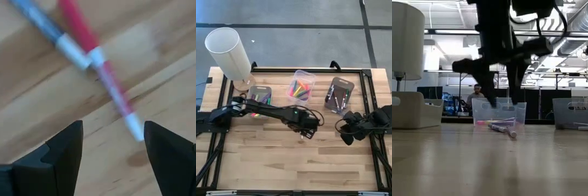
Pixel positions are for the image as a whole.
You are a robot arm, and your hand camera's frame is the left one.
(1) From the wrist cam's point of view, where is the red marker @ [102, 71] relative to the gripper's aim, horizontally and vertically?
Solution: 1 cm to the left, 3 cm up
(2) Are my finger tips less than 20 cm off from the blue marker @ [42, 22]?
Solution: yes
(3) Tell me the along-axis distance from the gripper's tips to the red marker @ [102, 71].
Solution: 5 cm
